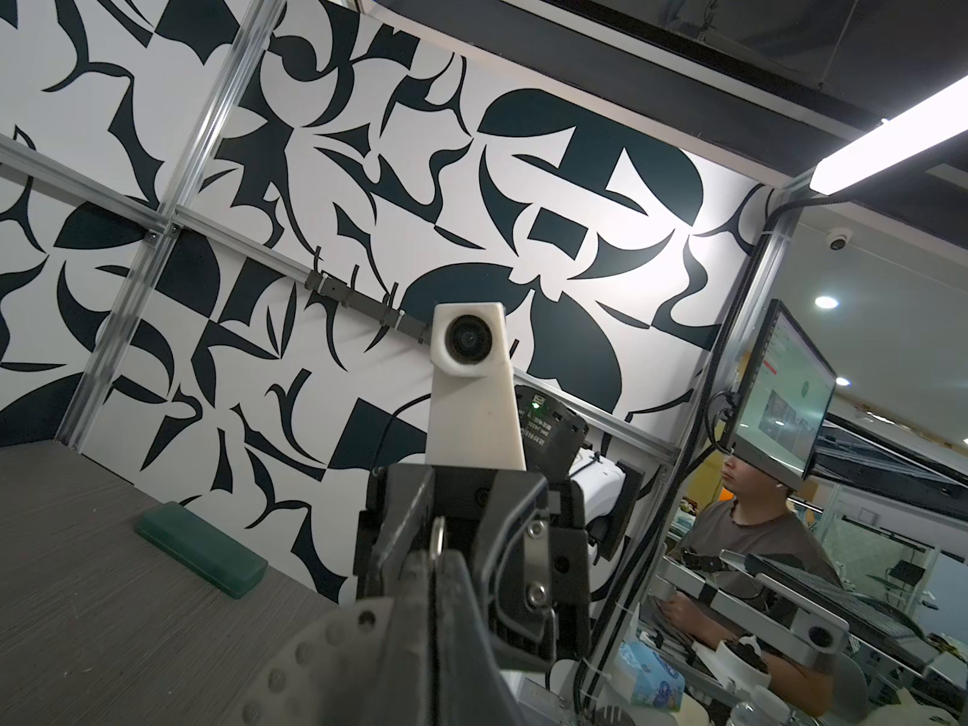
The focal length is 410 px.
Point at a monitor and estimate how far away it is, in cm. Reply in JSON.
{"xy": [788, 382], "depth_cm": 61.2}
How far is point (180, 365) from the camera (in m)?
0.781
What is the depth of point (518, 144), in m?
0.759
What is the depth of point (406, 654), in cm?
6.4
